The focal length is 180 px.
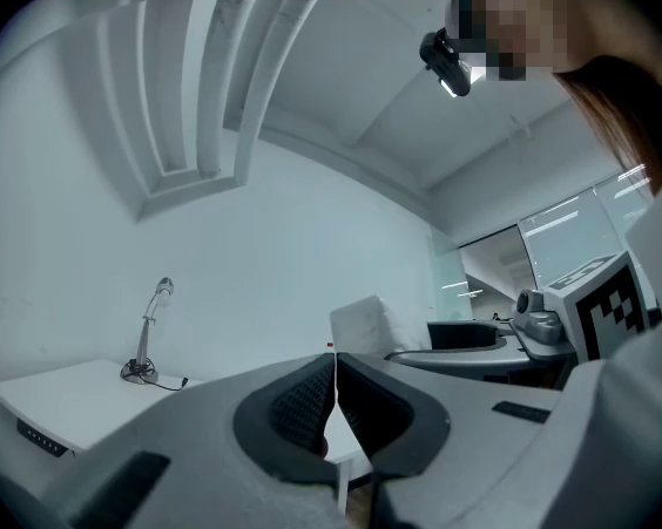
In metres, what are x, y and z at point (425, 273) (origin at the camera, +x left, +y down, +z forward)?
(-0.995, 0.097, 1.731)

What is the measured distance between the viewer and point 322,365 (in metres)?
0.086

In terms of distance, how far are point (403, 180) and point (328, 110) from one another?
1.435 meters

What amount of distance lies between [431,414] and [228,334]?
93.7 cm

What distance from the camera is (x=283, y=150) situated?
1.297m

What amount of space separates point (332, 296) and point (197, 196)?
102.7 cm

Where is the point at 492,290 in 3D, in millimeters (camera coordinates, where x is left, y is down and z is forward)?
(-4372, 685, 3771)

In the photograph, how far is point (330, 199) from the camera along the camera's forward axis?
136.4 cm

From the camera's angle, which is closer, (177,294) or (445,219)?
(177,294)

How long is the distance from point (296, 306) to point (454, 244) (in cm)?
249.2

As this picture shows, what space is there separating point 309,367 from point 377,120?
2621mm

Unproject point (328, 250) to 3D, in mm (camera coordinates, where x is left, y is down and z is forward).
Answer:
(20, -96, 1200)

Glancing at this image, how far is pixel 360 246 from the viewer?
1367mm

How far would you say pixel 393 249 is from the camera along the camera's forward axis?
61.94 inches

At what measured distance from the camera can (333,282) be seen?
114.3cm

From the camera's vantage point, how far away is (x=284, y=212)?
1.120m

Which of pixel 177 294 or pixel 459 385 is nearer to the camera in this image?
pixel 459 385

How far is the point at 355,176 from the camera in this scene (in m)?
1.887

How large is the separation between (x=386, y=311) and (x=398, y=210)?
195.9cm

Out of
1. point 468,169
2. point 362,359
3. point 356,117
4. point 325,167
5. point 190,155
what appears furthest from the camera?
point 468,169

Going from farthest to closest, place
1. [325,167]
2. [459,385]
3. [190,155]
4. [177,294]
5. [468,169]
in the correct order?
[468,169] > [325,167] > [190,155] > [177,294] > [459,385]

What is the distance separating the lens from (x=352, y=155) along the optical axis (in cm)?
197.9

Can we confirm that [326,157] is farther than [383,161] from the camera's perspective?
No
